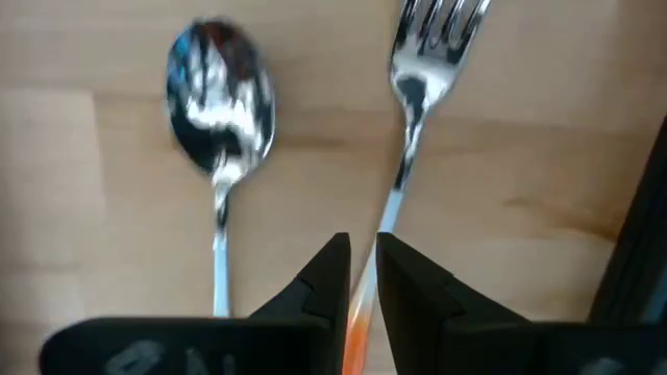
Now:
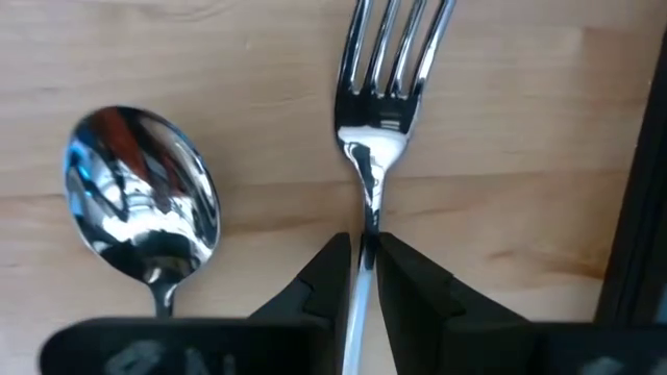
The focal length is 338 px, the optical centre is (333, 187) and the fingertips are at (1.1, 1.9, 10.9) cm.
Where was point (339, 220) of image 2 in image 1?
[381, 147]
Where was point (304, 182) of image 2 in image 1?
[355, 109]
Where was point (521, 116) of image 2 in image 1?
[554, 70]
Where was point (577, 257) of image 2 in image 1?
[592, 216]
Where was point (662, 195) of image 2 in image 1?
out of view
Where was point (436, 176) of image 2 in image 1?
[470, 116]
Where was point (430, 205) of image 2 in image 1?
[461, 143]
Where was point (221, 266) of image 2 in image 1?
[271, 175]
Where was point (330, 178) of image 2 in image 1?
[378, 108]
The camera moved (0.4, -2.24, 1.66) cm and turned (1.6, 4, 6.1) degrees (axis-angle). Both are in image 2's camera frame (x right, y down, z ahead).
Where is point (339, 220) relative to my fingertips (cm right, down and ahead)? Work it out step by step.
Match in image 1: (381, 147)
Lens distortion: small
With the camera's turn undone = (381, 147) rotated by (-1.6, -4, -6.1) degrees = (353, 153)
Parallax in y = 153 - 220 = -67 px
Pixels from centre = 153 - 187 = -34 px
Depth = (focal length * move down - pixels from centre * move ahead) / parallax = (338 * (-2.24) - (-34) * 1.66) / (-67) = (-757.12 - (-56.44)) / (-67) = -700.68 / (-67) = 10.5 cm
Right of the camera = (x - centre x) * depth / focal length = (339 - 333) * 10.5 / 338 = 0.2 cm
Down from the camera = (y - centre y) * depth / focal length = (220 - 187) * 10.5 / 338 = 1.0 cm
From the fingertips = (right, down, depth) - fingertips = (0.2, 1.0, 10.5) - (1.1, 1.9, 10.9) = (-0.9, -0.9, -0.4) cm
Between the fingers? yes
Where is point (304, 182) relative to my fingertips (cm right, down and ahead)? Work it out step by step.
Match in image 1: (355, 109)
Lens distortion: small
With the camera's turn undone = (355, 109) rotated by (-1.6, -4, -6.1) degrees = (324, 118)
Parallax in y = 118 - 182 = -64 px
Pixels from centre = 118 - 187 = -69 px
Depth = (focal length * move down - pixels from centre * move ahead) / parallax = (338 * (-2.24) - (-69) * 1.66) / (-64) = (-757.12 - (-114.54)) / (-64) = -642.58 / (-64) = 10.0 cm
Right of the camera = (x - centre x) * depth / focal length = (304 - 333) * 10.0 / 338 = -0.9 cm
Down from the camera = (y - centre y) * depth / focal length = (182 - 187) * 10.0 / 338 = -0.1 cm
From the fingertips = (right, down, depth) - fingertips = (-0.9, -0.1, 10.0) - (1.1, 1.9, 10.9) = (-2.0, -2.0, -0.9) cm
Between the fingers? no
